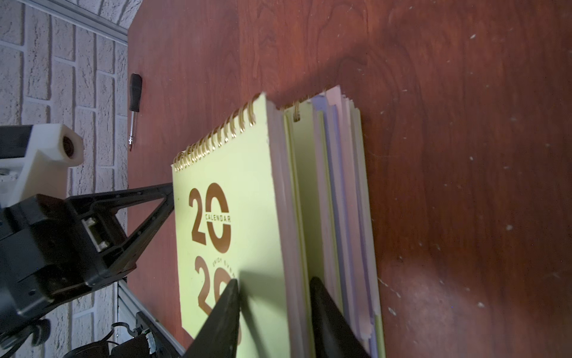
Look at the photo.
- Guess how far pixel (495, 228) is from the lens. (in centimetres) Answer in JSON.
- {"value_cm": 10.2}
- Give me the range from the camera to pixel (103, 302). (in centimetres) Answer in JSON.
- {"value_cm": 59.9}
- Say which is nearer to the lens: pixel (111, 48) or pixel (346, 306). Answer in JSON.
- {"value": "pixel (346, 306)"}
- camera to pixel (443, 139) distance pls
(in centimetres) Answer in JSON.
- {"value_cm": 11.6}
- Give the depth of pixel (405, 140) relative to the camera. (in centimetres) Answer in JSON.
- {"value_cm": 12.9}
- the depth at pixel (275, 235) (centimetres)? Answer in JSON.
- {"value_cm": 7.4}
